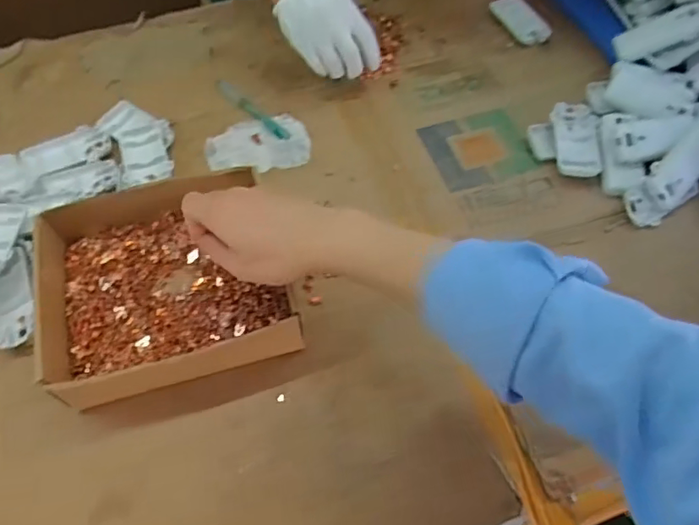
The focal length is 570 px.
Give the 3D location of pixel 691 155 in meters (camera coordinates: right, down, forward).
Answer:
(0.343, -0.107, 0.570)

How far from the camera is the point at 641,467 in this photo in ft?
0.960

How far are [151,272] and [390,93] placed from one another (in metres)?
0.348

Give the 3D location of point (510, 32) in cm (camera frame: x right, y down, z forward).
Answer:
(20.5, -29.4, 72.9)

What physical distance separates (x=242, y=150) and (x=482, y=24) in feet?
1.200

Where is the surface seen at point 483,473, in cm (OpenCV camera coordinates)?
(11.0, 17.2, 45.8)

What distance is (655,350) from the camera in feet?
0.956

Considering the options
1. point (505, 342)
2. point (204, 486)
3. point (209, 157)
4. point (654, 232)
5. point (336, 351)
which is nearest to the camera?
point (505, 342)

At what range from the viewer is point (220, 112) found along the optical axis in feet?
2.188

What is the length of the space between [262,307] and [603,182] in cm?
37.8

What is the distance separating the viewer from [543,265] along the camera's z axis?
0.331 meters

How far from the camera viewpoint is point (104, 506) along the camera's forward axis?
18.05 inches

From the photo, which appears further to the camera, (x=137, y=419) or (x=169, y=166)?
(x=169, y=166)

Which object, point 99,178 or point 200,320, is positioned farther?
point 99,178

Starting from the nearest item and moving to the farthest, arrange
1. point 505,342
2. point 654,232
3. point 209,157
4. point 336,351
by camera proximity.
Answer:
point 505,342
point 336,351
point 654,232
point 209,157

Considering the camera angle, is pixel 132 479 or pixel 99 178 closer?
pixel 132 479

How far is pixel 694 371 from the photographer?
277mm

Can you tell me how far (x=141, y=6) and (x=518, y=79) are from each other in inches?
27.75

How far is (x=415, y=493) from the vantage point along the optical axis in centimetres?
45.2

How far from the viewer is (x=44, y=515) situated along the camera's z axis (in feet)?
1.488

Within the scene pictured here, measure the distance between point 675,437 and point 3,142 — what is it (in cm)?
72.0

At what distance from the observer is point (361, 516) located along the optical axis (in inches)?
17.63

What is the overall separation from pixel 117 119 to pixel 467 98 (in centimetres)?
40.7
